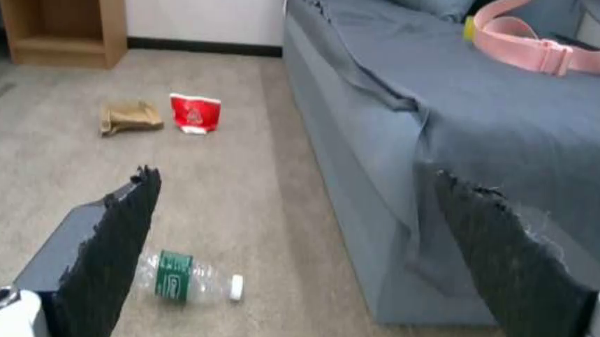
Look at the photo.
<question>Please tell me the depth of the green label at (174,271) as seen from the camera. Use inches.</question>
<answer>22.3 inches</answer>
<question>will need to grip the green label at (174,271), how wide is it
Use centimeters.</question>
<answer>5.2 centimeters</answer>
